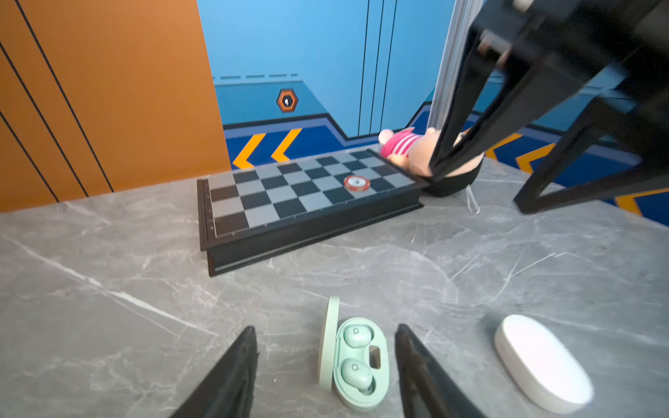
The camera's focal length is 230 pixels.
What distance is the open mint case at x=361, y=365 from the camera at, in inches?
Looking through the camera, the open mint case at x=361, y=365 is about 6.4 inches away.
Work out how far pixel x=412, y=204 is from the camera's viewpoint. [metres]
The range from the camera to pixel x=412, y=204 is 0.368 metres.
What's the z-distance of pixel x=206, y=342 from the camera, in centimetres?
Measured from the camera, pixel x=206, y=342 is 20.2 centimetres away.
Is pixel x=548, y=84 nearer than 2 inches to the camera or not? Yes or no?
No.
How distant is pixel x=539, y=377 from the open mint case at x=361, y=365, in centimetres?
Taking depth into account, the open mint case at x=361, y=365 and pixel x=539, y=377 are 12.6 centimetres apart.
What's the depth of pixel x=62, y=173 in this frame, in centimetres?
The z-distance from the camera to pixel x=62, y=173 is 37.7 centimetres.
